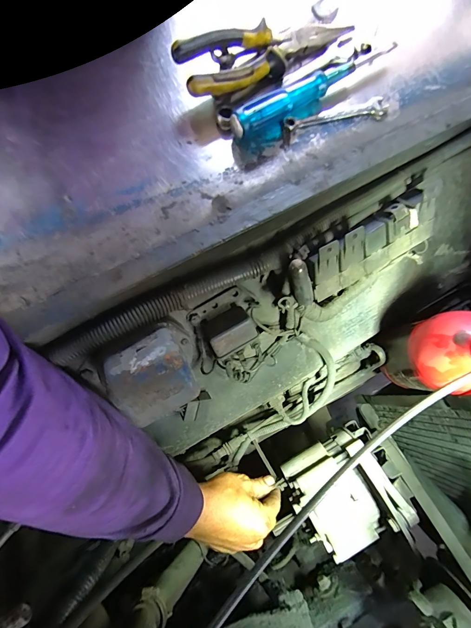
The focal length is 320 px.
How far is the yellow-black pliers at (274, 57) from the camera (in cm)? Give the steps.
Edges: (179, 64), (353, 25)
True size parallel to the image plane ≈ 17.5 cm
Size in the image = √((353 - 179)² + (64 - 25)²) = 178 px
Distance from the camera = focal length × true size / size in the image = 320 × 17.5 / 178 = 31.5 cm
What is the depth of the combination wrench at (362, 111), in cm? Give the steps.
Edges: (287, 130), (389, 106)
True size parallel to the image plane ≈ 10.6 cm
Size in the image = √((389 - 287)² + (130 - 106)²) = 105 px
Distance from the camera = focal length × true size / size in the image = 320 × 10.6 / 105 = 32.3 cm
